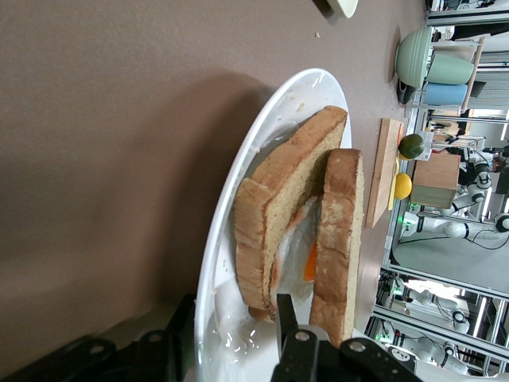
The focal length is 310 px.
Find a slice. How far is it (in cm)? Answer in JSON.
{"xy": [269, 196], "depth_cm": 13.8}
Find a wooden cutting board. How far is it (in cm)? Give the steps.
Location: (391, 127)
Edge pixels: (376, 222), (393, 120)
Apparent size = √((393 - 376)² + (222 - 120)²) = 103 px
Real size ≈ 23.6 cm
Distance from the camera = focal length · real size / apparent size = 310 · 23.6 / 103 = 71.0 cm
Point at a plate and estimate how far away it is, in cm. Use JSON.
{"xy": [235, 345], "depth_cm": 18.0}
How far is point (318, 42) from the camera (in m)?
0.258
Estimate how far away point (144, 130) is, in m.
0.120
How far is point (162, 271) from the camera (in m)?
0.142
